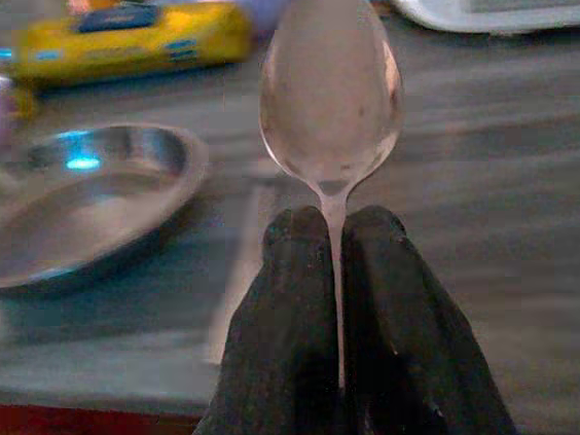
Input: Calculate the distance from the metal spoon at [330, 104] to the surface at [53, 191].
A. 22.6 cm B. 13.5 cm C. 37.9 cm
Output: A. 22.6 cm
Input: Estimate, in the real 3D scene, the distance from the surface at [505, 12] to the surface at [282, 317].
A. 23.0 cm B. 11.7 cm C. 88.6 cm D. 45.2 cm
Output: D. 45.2 cm
Input: Is the metal spoon at [330, 104] more remote from the camera than the surface at [292, 222]?
A. No B. Yes
Output: B. Yes
Input: The surface at [351, 13] and the surface at [284, 221]: distance?
A. 3.7 cm B. 7.4 cm C. 14.7 cm
Output: B. 7.4 cm
